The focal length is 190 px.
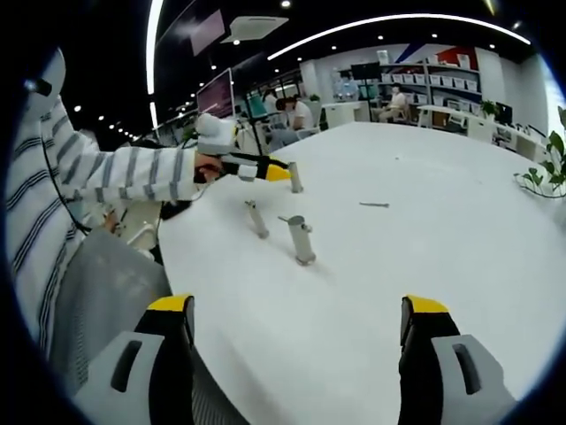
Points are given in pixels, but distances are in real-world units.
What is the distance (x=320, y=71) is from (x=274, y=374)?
20.674 ft

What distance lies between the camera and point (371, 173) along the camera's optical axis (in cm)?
40.7

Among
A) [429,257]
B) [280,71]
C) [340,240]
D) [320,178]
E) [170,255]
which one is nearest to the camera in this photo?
[429,257]

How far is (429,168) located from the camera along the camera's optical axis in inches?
14.52

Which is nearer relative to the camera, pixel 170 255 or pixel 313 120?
pixel 170 255

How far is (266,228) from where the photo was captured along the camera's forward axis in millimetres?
319

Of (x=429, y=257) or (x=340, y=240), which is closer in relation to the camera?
(x=429, y=257)

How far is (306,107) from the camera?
208.3cm

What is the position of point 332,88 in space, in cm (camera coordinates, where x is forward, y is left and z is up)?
(453.1, -121.6, 376.7)

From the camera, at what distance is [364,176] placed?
398mm

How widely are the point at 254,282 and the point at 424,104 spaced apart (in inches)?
208.35

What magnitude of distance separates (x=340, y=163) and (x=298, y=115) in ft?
6.479

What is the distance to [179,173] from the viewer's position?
11.50 inches

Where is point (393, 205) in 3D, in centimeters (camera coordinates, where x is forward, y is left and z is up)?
(29.0, -17.6, 1.9)

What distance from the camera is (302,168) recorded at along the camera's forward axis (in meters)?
0.517

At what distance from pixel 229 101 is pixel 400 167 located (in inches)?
26.74

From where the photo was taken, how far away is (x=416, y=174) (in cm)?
35.7
